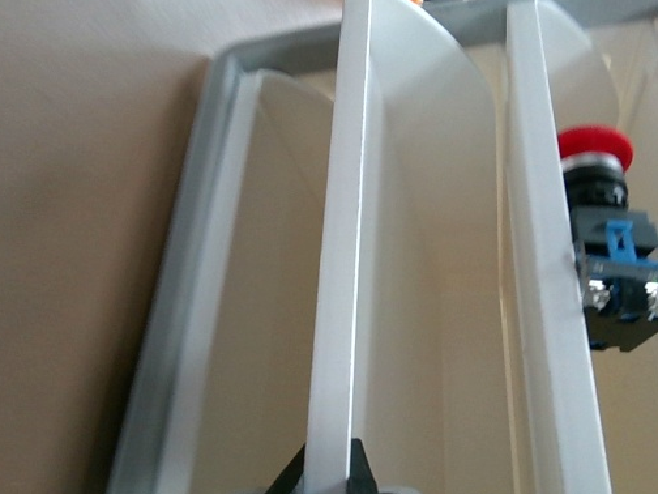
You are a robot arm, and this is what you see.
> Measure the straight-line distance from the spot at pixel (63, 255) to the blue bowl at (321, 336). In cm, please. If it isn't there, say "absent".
absent
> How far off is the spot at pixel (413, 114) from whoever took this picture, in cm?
25.6
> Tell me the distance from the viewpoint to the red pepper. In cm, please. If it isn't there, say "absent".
absent
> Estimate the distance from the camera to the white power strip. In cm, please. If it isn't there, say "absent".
absent
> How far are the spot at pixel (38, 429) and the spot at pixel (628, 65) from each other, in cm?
28.8
